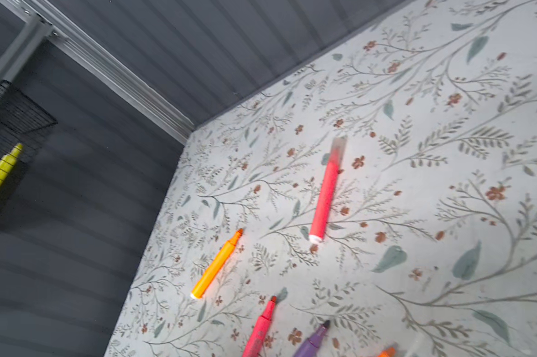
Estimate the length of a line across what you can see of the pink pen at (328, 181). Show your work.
Real size ≈ 13.3 cm
Edges: (314, 243), (339, 137)
Size in pixels = √((339 - 314)² + (243 - 137)²) = 109 px
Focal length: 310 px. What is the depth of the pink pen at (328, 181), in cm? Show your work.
Depth = focal length · real size / size in pixels = 310 · 13.3 / 109 = 37.8 cm
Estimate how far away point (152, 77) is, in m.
0.746
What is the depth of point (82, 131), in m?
0.681
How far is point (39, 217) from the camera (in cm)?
60.5
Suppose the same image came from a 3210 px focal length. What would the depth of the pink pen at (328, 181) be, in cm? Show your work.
Depth = focal length · real size / size in pixels = 3210 · 13.3 / 109 = 391.7 cm
